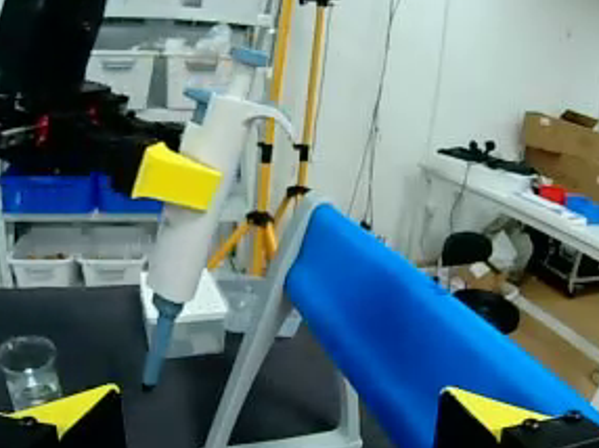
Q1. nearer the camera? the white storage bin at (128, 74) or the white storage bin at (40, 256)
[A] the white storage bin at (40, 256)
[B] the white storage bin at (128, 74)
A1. B

